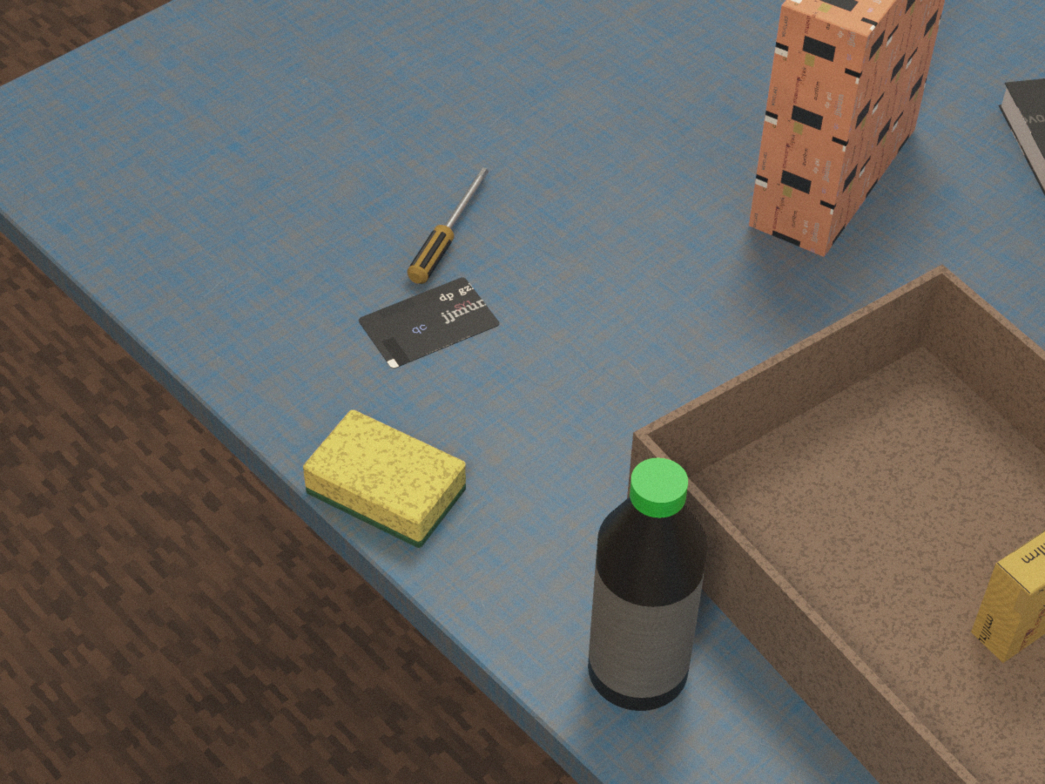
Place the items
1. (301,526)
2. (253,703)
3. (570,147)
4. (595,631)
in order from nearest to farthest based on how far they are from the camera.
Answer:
(595,631)
(570,147)
(253,703)
(301,526)

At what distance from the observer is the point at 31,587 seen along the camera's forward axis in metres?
2.090

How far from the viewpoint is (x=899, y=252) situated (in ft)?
4.372

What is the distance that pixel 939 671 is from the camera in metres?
1.094

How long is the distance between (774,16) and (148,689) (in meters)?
1.018

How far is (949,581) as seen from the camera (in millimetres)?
1137

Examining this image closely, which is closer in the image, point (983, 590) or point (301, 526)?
point (983, 590)

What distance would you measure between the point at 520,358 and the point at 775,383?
186 millimetres

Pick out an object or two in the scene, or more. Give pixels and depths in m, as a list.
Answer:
- box (838, 111): 1.230 m
- card (428, 322): 1.279 m

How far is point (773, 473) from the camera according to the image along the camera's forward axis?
3.910 feet

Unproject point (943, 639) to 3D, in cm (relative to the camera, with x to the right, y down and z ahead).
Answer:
(25.7, 15.1, 110.9)

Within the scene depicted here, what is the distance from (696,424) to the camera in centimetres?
114.8

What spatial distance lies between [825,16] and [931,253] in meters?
0.227

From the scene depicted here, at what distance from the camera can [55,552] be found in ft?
6.963

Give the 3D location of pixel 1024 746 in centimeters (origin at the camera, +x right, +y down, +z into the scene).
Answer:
(29.3, 20.7, 106.1)

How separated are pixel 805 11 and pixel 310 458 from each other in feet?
1.426

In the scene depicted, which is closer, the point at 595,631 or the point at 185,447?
the point at 595,631

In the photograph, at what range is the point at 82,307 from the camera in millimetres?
1319
